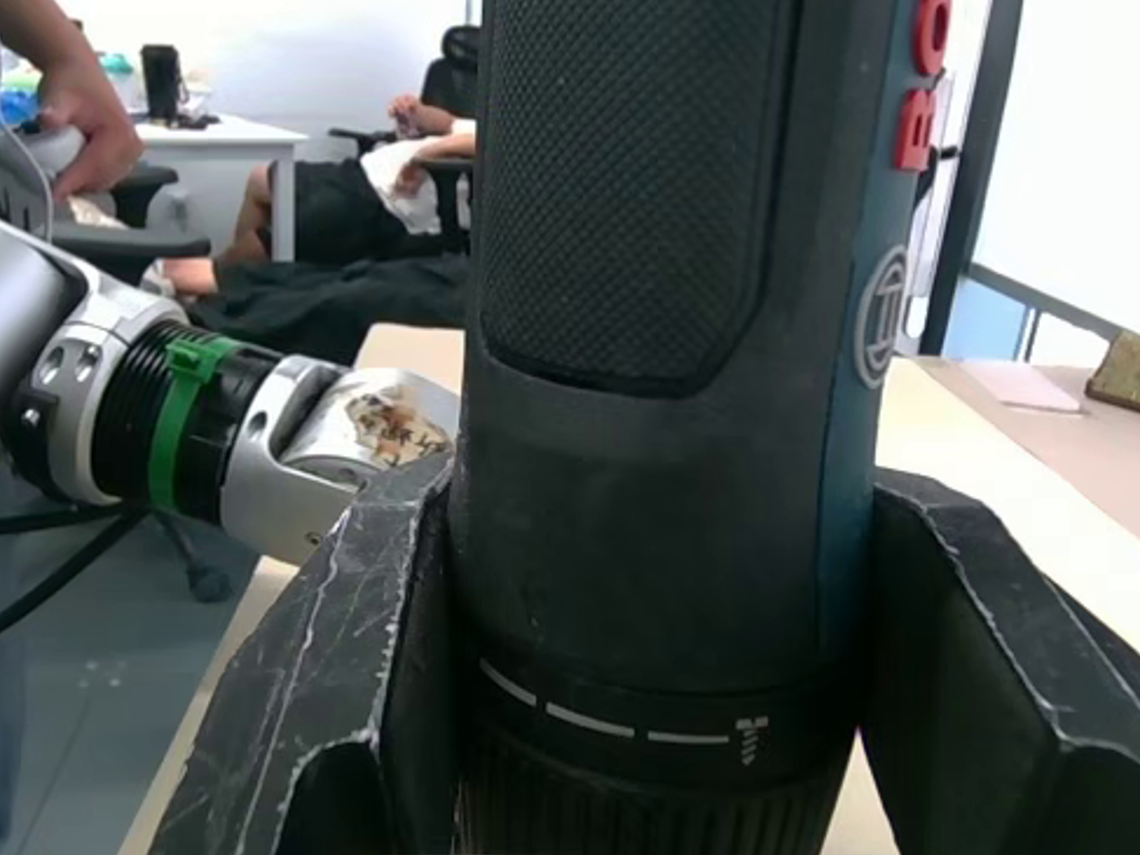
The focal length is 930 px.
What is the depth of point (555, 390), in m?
0.067
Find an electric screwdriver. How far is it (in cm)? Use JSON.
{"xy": [719, 1], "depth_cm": 5.8}
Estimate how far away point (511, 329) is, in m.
0.068
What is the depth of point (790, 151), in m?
0.061
